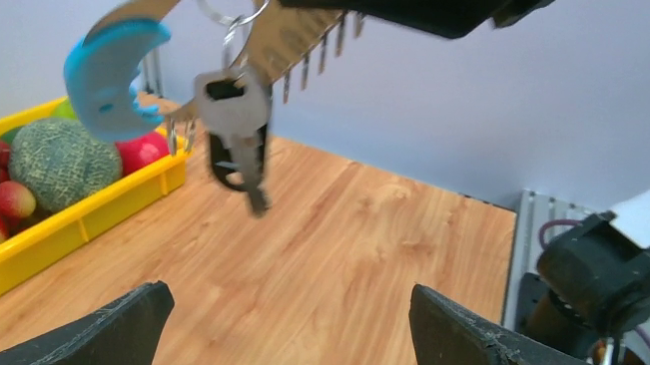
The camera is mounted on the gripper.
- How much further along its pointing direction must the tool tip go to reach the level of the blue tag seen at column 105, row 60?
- That'd be 60 millimeters.
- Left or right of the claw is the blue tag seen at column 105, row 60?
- Should be left.
